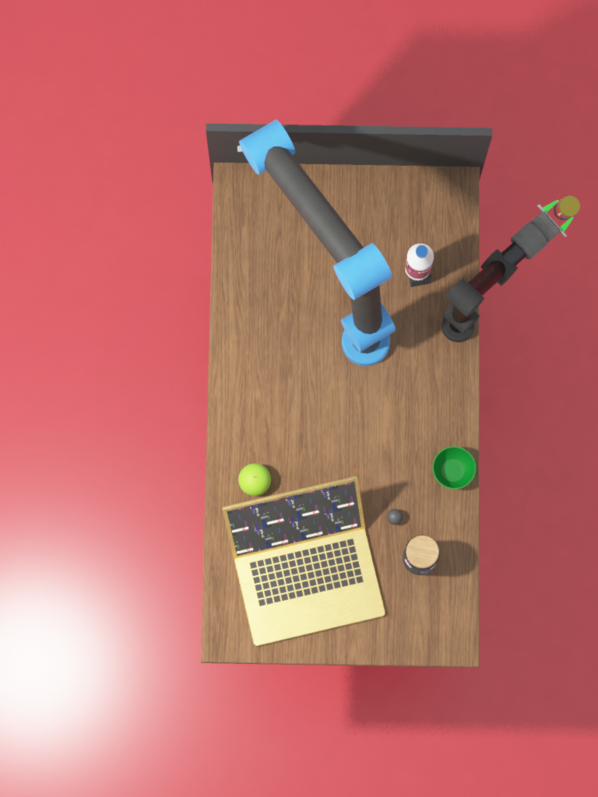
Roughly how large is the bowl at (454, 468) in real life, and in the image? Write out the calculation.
Real span ≈ 10.6 cm
Opposite edges: (432, 468), (475, 468)
Span in the image = 475 - 432 = 43 px
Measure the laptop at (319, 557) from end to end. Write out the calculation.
Real span ≈ 33.1 cm
Opposite edges: (238, 576), (369, 546)
Span in the image = sqrt((369 - 238)^2 + (576 - 546)^2) = 134 px
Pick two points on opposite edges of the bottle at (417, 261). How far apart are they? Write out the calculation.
Real span ≈ 6.3 cm
Opposite edges: (406, 259), (431, 264)
Span in the image = sqrt((431 - 406)^2 + (264 - 259)^2) = 25 px
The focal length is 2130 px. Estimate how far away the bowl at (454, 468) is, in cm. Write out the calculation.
Depth = focal length * real span / span in the image = 2130 * 10.6 / 43 = 525.1 cm
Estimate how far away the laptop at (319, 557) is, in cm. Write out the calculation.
Depth = focal length * real span / span in the image = 2130 * 33.1 / 134 = 526.1 cm
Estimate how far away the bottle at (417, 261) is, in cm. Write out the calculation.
Depth = focal length * real span / span in the image = 2130 * 6.3 / 25 = 536.8 cm
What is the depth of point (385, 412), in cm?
534.4
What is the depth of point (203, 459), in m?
6.227
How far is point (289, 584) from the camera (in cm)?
524.5
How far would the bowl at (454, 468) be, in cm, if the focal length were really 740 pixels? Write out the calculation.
Depth = focal length * real span / span in the image = 740 * 10.6 / 43 = 182.4 cm
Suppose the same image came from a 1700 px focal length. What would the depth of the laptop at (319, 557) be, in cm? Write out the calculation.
Depth = focal length * real span / span in the image = 1700 * 33.1 / 134 = 419.9 cm
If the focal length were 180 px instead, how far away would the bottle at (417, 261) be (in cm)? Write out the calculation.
Depth = focal length * real span / span in the image = 180 * 6.3 / 25 = 45.4 cm
